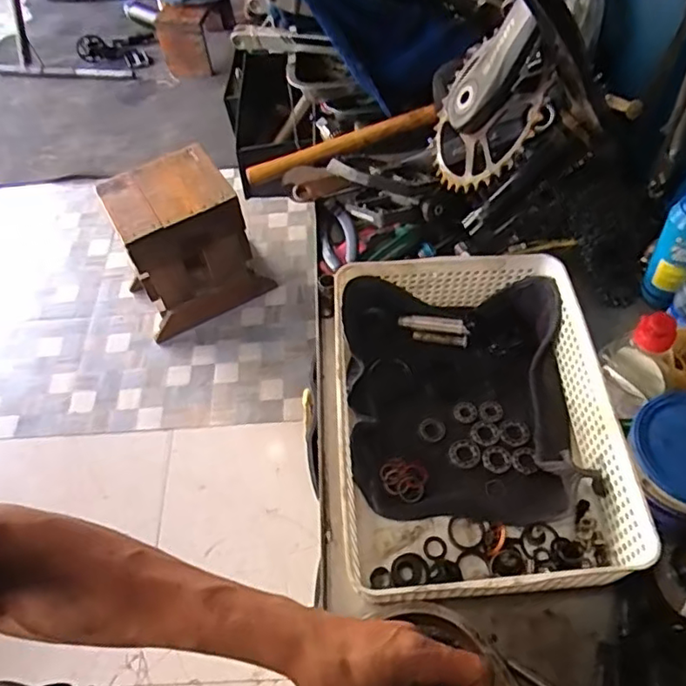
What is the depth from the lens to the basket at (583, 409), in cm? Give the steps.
Edge pixels: (504, 254), (504, 595)
True size parallel to the image plane ≈ 33.0 cm
Apparent size = 595 − 254 = 341 px
Focal length ≈ 600 px
Depth = focal length × true size ÷ apparent size = 600 × 33.0 ÷ 341 = 58.1 cm
